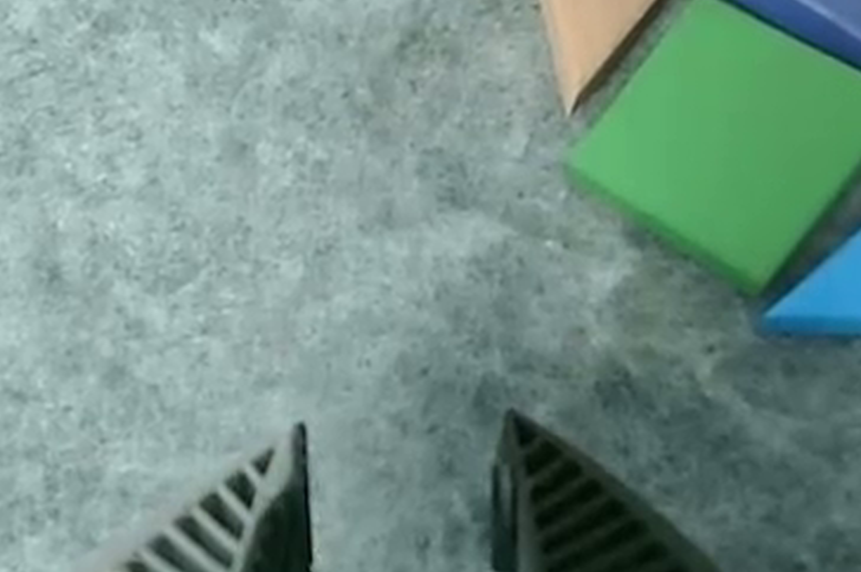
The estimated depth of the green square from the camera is 0.148 metres.
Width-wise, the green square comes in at 0.033 metres.
